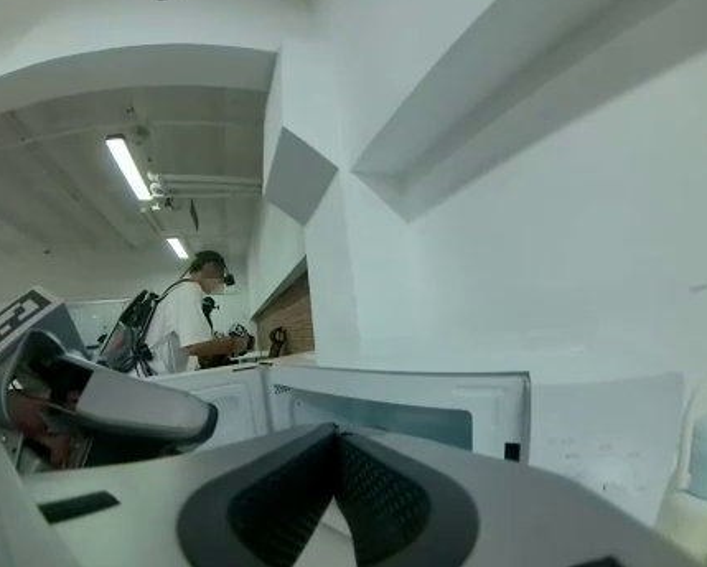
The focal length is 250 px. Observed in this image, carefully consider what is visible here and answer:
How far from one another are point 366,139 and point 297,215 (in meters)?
0.442

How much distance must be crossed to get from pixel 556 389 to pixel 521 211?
37.6cm

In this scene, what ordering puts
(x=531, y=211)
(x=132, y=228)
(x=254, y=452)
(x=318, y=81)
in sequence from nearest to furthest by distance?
(x=254, y=452), (x=531, y=211), (x=318, y=81), (x=132, y=228)

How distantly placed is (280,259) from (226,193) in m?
1.624

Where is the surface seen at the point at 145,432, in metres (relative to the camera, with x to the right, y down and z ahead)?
(-0.088, 0.063, 0.075)

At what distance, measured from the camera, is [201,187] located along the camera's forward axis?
2452 millimetres

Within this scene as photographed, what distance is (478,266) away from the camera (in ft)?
1.562

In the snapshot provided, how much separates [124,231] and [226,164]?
264.5 cm

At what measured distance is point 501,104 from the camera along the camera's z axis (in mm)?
386

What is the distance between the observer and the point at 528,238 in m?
0.380

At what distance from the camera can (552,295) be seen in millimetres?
343

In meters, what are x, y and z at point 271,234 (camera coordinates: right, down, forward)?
(-0.679, -0.411, 1.988)

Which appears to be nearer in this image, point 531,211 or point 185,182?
point 531,211

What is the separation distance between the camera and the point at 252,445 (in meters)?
0.076

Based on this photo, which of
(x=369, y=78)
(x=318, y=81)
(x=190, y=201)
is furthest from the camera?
(x=190, y=201)

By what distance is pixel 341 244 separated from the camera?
0.628 m

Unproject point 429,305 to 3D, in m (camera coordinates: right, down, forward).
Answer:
(0.189, 0.054, 0.607)

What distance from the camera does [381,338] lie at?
570 millimetres

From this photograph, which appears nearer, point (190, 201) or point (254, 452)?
point (254, 452)

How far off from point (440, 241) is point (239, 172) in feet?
9.459

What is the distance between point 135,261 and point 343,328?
523.8 centimetres

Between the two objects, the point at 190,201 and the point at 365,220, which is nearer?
the point at 365,220

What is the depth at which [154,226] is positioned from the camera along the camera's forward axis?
2.962 m
